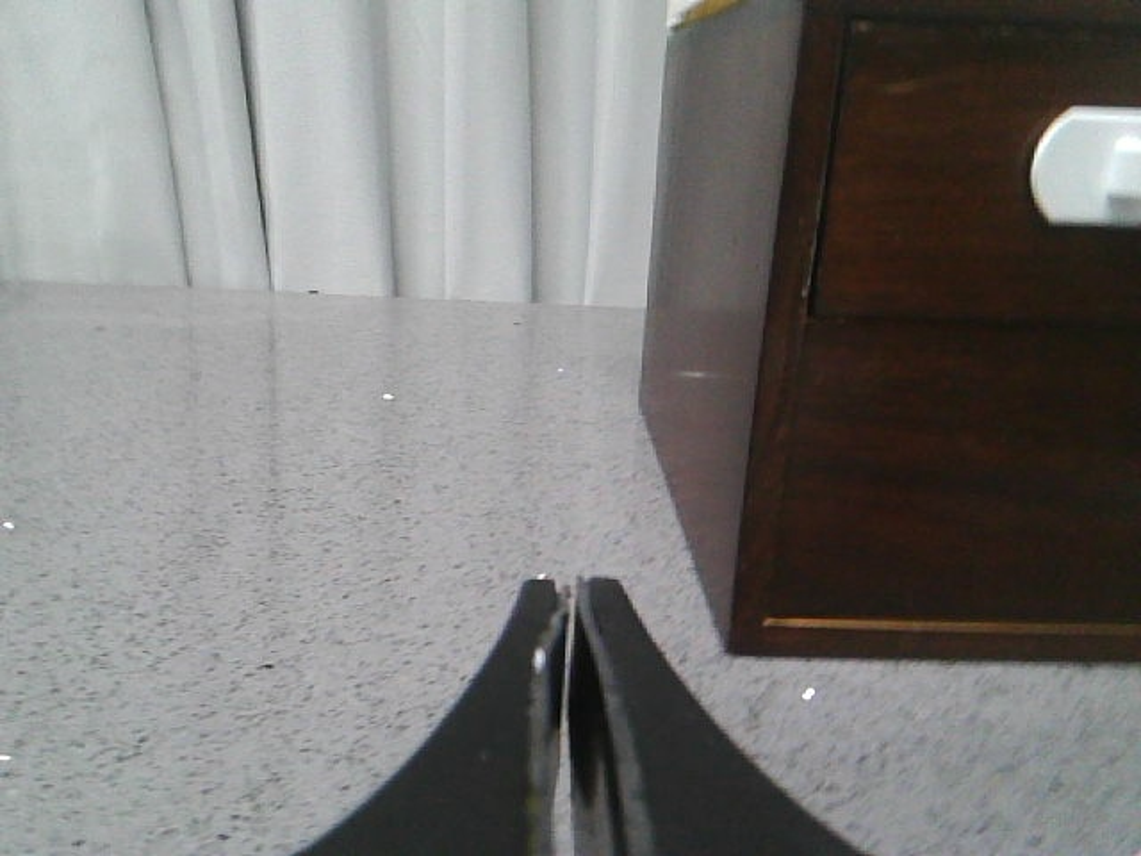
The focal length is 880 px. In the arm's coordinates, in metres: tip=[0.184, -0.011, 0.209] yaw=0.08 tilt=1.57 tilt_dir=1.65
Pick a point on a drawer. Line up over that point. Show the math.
Drawer: at (936, 232)
Going straight down, the gripper lands: below the image
Gap right in the image ≈ 0.106 m
Gap up in the image ≈ 0.158 m
Image right, in the arm's axes = (cos(yaw), sin(yaw)) = (cos(0.08), sin(0.08)) = (0.997, 0.080)
Image up, in the arm's axes = (-sin(yaw), cos(yaw)) = (-0.080, 0.997)
Move = gap right · image right + gap up · image up = 0.106 · (0.997, 0.080) + 0.158 · (-0.080, 0.997) = (0.093, 0.166) m
Goal = tip + move = (0.184, -0.011) + (0.093, 0.166) = (0.277, 0.155) m
Length of the move = √(0.093² + 0.166²) = 0.190 m
Lined up already (within 0.02 m)? 0.190 ≥ 0.02, so no
